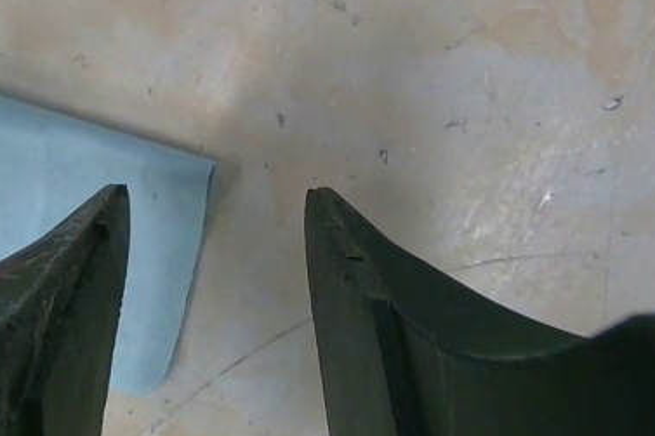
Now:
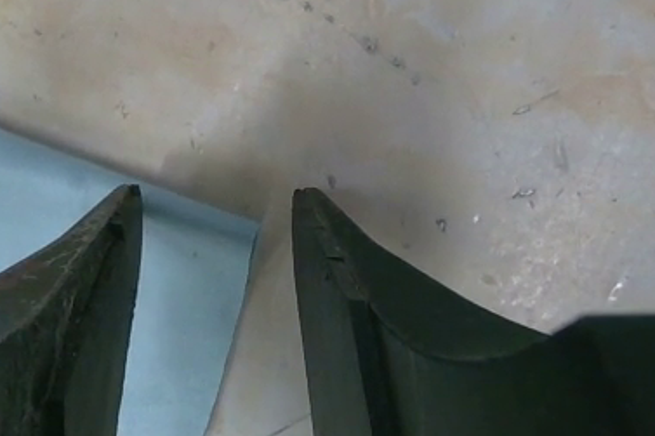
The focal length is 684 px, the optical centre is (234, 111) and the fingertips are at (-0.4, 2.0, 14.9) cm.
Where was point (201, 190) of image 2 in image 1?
[158, 133]
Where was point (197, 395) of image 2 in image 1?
[159, 332]
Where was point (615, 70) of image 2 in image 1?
[535, 4]
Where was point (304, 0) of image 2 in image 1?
out of view
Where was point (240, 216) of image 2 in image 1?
[197, 155]
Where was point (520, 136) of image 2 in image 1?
[452, 69]
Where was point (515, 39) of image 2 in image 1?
out of view
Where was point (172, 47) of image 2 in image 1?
out of view
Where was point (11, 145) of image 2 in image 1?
out of view
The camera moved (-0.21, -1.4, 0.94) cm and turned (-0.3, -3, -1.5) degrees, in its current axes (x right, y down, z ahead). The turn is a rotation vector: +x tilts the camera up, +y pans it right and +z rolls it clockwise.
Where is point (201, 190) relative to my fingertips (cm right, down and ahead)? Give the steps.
Match in image 1: (158, 133)
Lens distortion: small
Corrected for the turn = (158, 133) rotated by (0.3, 3, 1.5) degrees = (194, 128)
Parallax in y = 128 − 190 = -62 px
Pixels from centre = 128 − 111 = 17 px
Depth = (focal length × move down − pixels from centre × move ahead) / parallax = (684 × (-1.4) − 17 × 0.94) / (-62) = (-957.6 − 15.98) / (-62) = -973.58 / (-62) = 15.7 cm
Right of the camera = (x − centre x) × depth / focal length = (201 − 234) × 15.7 / 684 = -0.8 cm
Down from the camera = (y − centre y) × depth / focal length = (190 − 111) × 15.7 / 684 = 1.8 cm
Offset = (right, down, depth) − fingertips = (-0.8, 1.8, 15.7) − (-0.4, 2.0, 14.9) = (-0.4, -0.2, 0.8) cm
Is that point where the fingertips would close? maybe
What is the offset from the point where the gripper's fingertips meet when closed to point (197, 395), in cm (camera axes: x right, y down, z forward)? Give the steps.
Match in image 1: (159, 332)
Lens distortion: small
Corrected for the turn = (159, 332) rotated by (0.3, 3, 1.5) degrees = (189, 325)
Parallax in y = 325 − 395 = -70 px
Pixels from centre = 325 − 111 = 214 px
Depth = (focal length × move down − pixels from centre × move ahead) / parallax = (684 × (-1.4) − 214 × 0.94) / (-70) = (-957.6 − 201.16) / (-70) = -1158.76 / (-70) = 16.6 cm
Right of the camera = (x − centre x) × depth / focal length = (197 − 234) × 16.6 / 684 = -0.9 cm
Down from the camera = (y − centre y) × depth / focal length = (395 − 111) × 16.6 / 684 = 6.9 cm
Offset = (right, down, depth) − fingertips = (-0.9, 6.9, 16.6) − (-0.4, 2.0, 14.9) = (-0.5, 4.9, 1.7) cm
Is that point where the fingertips would close? no
